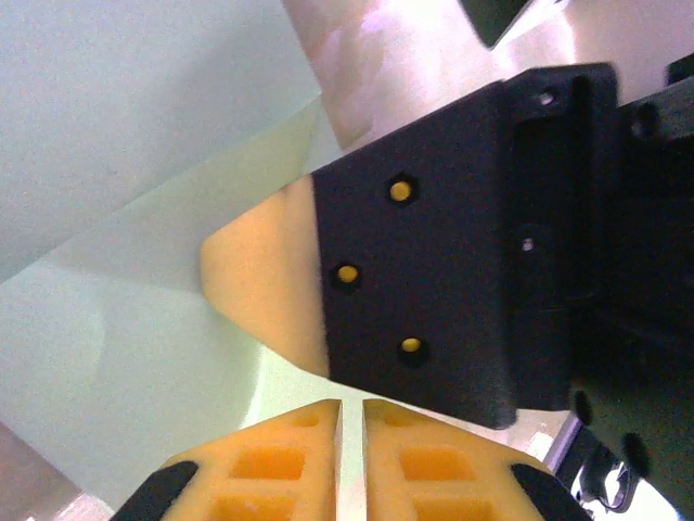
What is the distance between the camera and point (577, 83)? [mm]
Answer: around 69mm
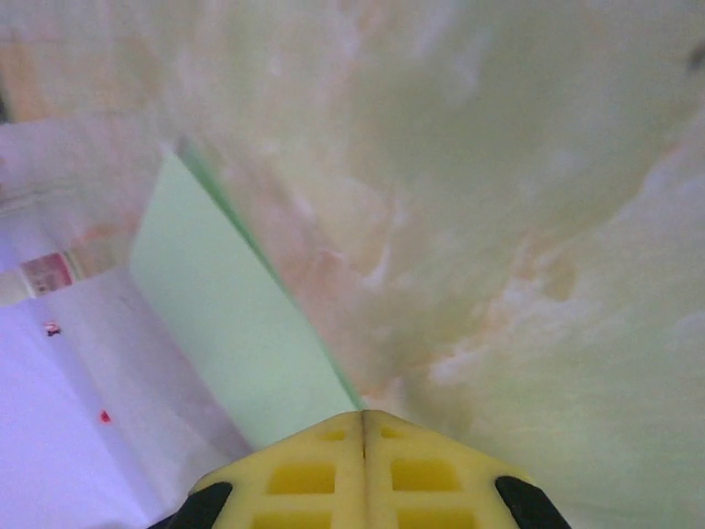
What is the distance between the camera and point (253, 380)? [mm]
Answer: around 161mm
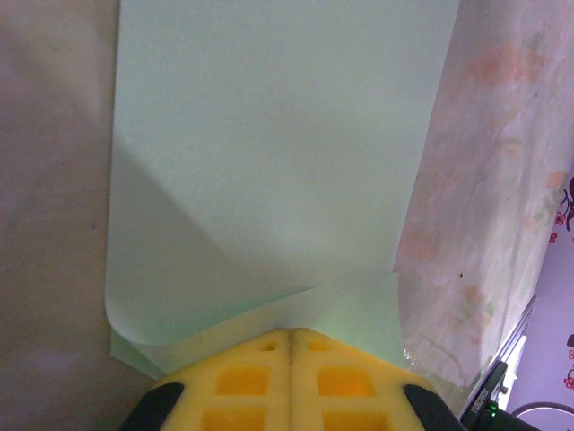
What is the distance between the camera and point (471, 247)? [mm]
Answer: around 211mm
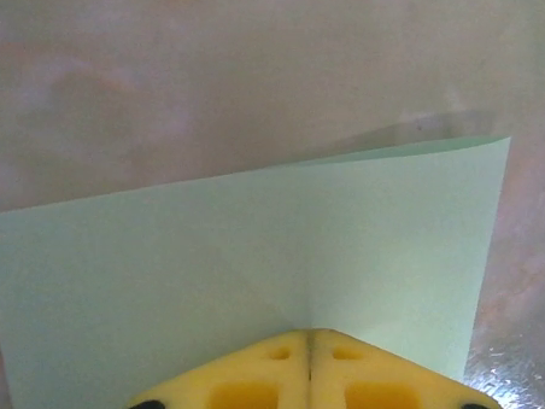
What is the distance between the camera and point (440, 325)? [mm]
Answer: around 119mm
